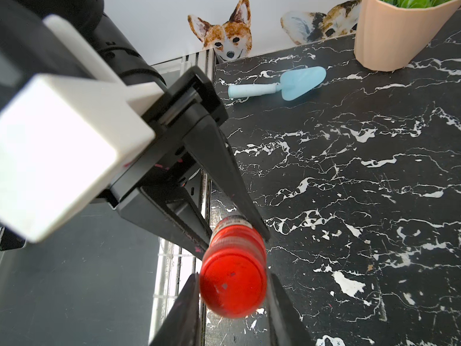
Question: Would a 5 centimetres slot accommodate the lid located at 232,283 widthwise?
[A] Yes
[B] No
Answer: A

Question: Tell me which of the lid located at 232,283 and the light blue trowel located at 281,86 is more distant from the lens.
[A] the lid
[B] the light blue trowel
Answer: B

